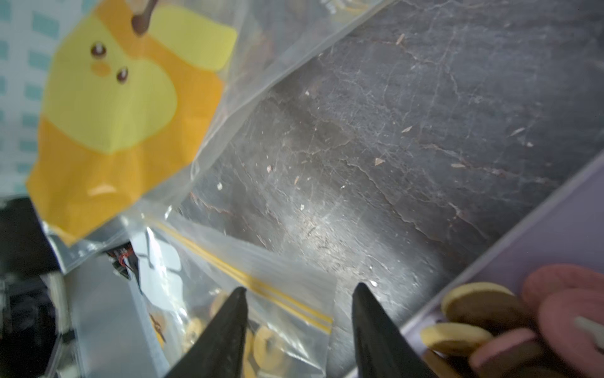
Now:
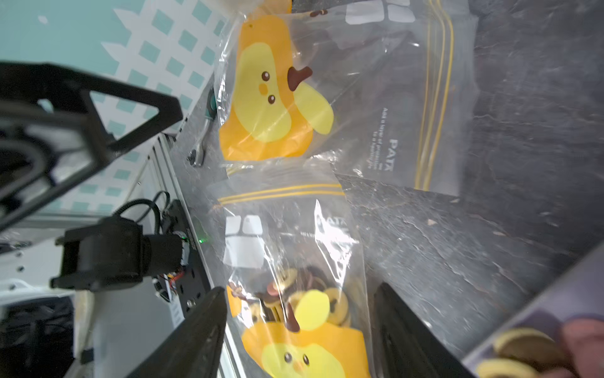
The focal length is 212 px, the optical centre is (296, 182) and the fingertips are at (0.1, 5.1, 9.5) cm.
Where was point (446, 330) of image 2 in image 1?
[392, 289]
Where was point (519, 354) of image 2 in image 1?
[469, 315]
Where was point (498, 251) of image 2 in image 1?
[456, 188]
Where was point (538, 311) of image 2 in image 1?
[497, 258]
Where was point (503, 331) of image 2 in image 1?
[454, 288]
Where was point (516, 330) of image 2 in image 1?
[468, 285]
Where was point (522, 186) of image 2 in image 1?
[491, 97]
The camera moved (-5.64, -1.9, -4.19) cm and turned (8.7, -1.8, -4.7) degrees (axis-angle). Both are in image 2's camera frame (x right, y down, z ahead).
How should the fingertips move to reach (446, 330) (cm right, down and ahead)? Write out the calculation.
In image 1: (392, 289)
Lens distortion: small
Without the rotation = (392, 289) rotated by (-8.7, 1.8, 4.7) degrees = (399, 344)
Shift in x = 399 - 446 = -47 px
Pixels from centre = 399 - 296 = 103 px
Depth = (focal length · move right - pixels from centre · move ahead) / shift = (212 · (-5.64) - 103 · (-4.19)) / (-47) = (-1195.68 - (-431.57)) / (-47) = -764.11 / (-47) = 16.3 cm
Right of the camera ≈ 11.5 cm
Down from the camera ≈ 10.6 cm
From the fingertips = (right, down, depth) - fingertips = (11.5, 10.6, 16.3) - (0.1, 5.1, 9.5) = (11.4, 5.5, 6.8) cm
Between the fingers? no
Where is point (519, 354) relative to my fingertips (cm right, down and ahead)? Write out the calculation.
In image 1: (469, 315)
Lens distortion: small, but non-square pixels can throw off triangulation
Depth by eye ≈ 12.6 cm
Right of the camera ≈ 13.2 cm
Down from the camera ≈ 9.6 cm
From the fingertips = (right, down, depth) - fingertips = (13.2, 9.6, 12.6) - (0.1, 5.1, 9.5) = (13.1, 4.5, 3.1) cm
Between the fingers? no
